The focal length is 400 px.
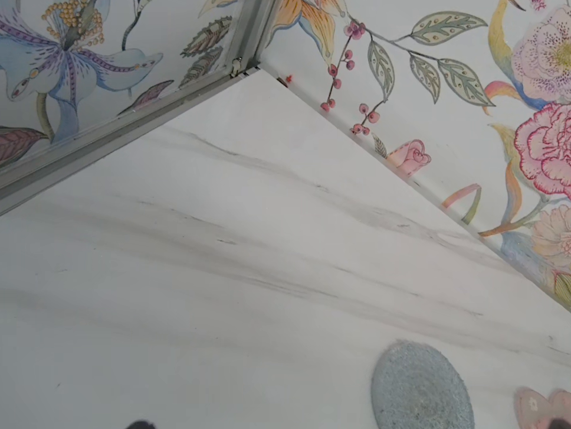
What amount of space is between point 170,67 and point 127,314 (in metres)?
0.307

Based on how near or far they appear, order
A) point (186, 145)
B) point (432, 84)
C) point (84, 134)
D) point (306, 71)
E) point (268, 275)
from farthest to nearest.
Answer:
point (306, 71) > point (432, 84) > point (84, 134) > point (186, 145) > point (268, 275)

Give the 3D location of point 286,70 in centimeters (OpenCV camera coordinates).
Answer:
(0.7, -19.9, 60.0)

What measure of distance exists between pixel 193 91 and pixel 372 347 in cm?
38.2

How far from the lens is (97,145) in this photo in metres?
0.444

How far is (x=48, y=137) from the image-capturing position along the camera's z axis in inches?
16.24

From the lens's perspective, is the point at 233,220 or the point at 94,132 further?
the point at 94,132

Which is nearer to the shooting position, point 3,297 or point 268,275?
point 3,297

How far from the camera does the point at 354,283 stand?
15.47 inches

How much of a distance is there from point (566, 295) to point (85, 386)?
62.6 centimetres

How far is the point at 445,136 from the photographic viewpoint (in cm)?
53.3

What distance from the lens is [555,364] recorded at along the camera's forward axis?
435mm

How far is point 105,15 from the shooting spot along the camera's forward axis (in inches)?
14.86

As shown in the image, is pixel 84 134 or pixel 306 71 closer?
pixel 84 134

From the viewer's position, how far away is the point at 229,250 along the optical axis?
1.185 ft

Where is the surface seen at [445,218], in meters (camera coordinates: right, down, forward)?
(0.224, 0.005, 0.526)

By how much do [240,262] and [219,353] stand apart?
0.261 ft

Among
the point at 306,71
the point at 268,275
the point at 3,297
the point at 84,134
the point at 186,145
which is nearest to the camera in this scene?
the point at 3,297

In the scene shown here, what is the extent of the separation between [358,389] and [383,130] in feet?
1.189

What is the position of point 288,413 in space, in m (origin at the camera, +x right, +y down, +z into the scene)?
(0.004, 0.137, 0.294)

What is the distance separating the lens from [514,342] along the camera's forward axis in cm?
43.1

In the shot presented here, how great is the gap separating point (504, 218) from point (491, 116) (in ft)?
0.487

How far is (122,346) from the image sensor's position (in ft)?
0.933
